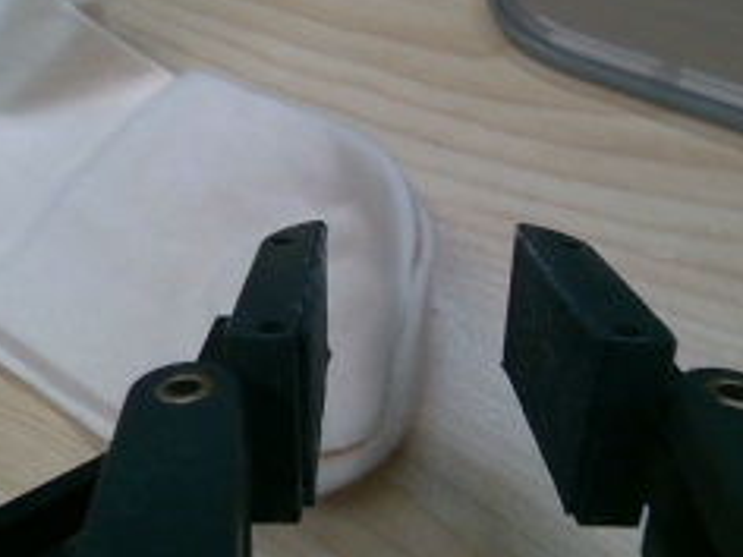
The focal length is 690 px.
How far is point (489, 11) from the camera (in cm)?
20.1
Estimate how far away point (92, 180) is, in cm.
16.0
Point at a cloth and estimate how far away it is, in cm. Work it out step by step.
Location: (67, 184)
Opposite edges: (32, 384), (227, 82)
Size in pixels = √((227 − 32)² + (384 − 82)²) = 359 px
Real size ≈ 8.1 cm
Distance from the camera = focal length × real size / size in pixels = 690 × 8.1 / 359 = 15.6 cm
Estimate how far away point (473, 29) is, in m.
0.197
